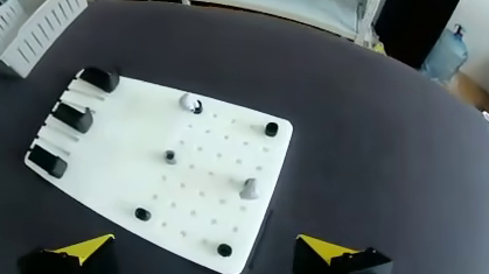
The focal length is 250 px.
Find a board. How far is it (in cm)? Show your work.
Location: (204, 197)
Edges: (127, 230), (183, 91)
Span in the image = √((183 - 127)² + (230 - 91)²) = 150 px
Real span ≈ 14.2 cm
Distance = focal length · real span / span in the image = 250 · 14.2 / 150 = 23.7 cm
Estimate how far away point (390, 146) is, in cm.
22.7
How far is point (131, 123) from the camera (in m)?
0.26
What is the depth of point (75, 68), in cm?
32.5
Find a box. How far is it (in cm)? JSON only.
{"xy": [28, 22], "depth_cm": 29.3}
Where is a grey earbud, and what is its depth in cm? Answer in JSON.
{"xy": [250, 188], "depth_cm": 21.1}
